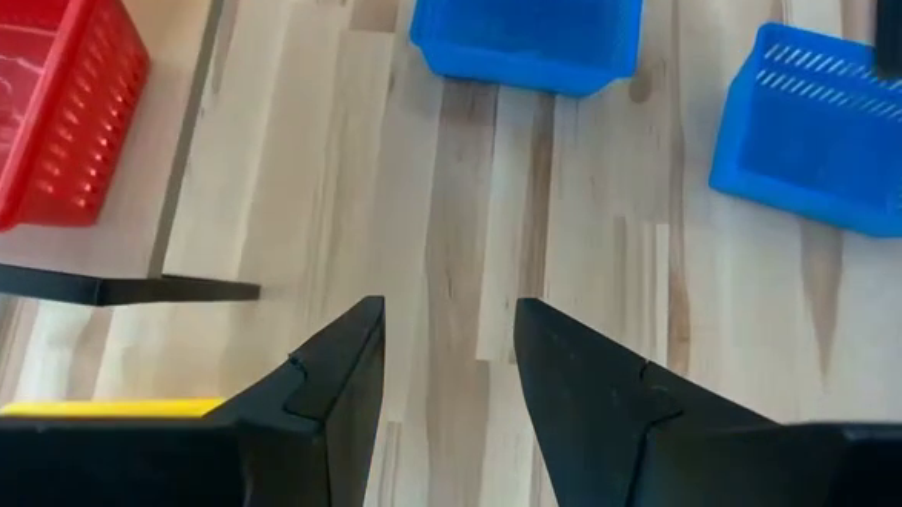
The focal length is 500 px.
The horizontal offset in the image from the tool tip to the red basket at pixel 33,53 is 8 in left.
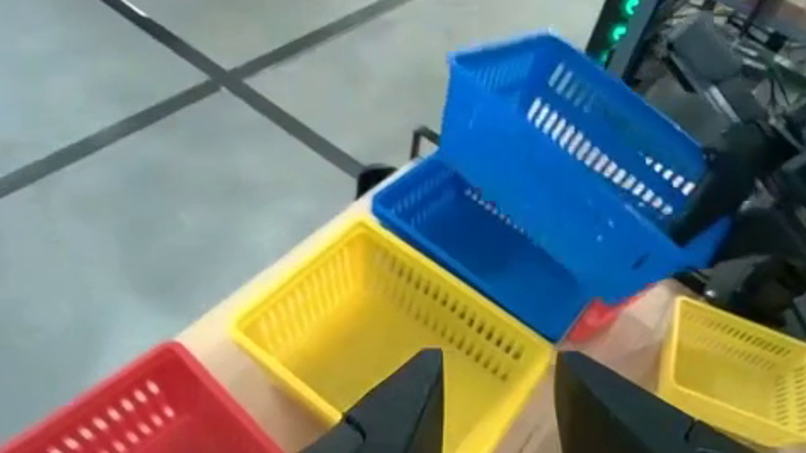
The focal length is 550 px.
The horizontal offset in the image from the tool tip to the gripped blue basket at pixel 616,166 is 4 in right.
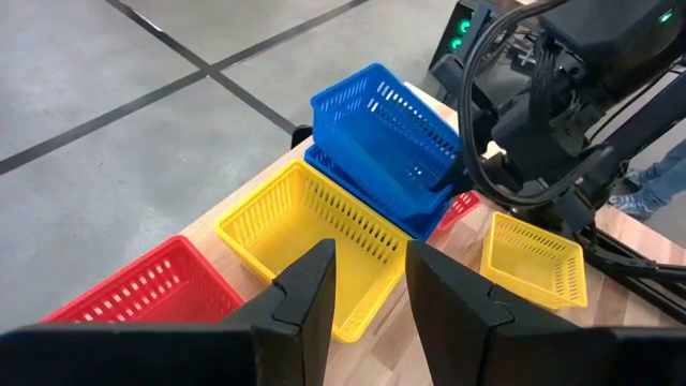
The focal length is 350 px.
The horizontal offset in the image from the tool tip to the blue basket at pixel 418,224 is 3 in right.
